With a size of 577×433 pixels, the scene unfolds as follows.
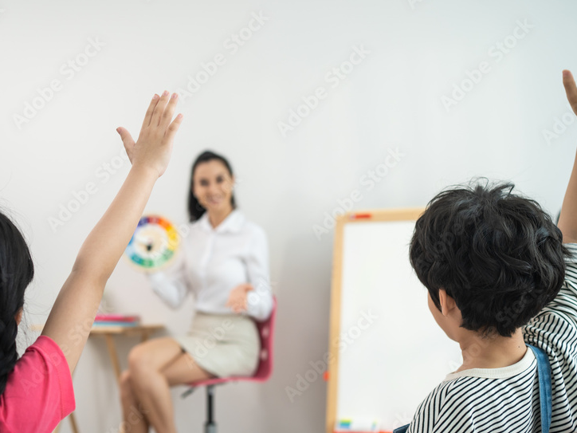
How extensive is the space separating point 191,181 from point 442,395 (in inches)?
102

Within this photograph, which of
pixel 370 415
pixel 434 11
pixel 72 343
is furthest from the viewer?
pixel 434 11

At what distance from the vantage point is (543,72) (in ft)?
10.5

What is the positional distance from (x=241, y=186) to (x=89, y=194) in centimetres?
100

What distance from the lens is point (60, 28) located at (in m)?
4.06

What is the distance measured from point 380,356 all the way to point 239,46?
194cm

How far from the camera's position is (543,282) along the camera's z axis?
0.88m

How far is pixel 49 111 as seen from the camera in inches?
160

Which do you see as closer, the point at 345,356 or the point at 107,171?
the point at 345,356

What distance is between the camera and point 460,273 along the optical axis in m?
0.88

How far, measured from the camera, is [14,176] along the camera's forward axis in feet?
13.4

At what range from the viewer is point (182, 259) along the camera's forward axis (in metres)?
3.30

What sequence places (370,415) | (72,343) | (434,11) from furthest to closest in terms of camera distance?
(434,11), (370,415), (72,343)

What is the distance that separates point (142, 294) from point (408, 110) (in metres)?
1.85

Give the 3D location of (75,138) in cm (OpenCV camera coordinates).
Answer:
(-134, -49, 398)

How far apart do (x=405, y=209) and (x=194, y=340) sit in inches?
45.6

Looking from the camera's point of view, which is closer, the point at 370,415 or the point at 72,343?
the point at 72,343

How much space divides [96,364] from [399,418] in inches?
76.0

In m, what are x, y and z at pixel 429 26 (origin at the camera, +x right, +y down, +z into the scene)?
(0.73, -0.99, 3.37)

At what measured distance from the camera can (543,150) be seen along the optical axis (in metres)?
3.16

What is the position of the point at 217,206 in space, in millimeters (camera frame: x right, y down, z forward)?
(-366, -53, 3269)

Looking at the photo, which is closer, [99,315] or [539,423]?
[539,423]

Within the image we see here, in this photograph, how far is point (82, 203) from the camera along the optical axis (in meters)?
3.91
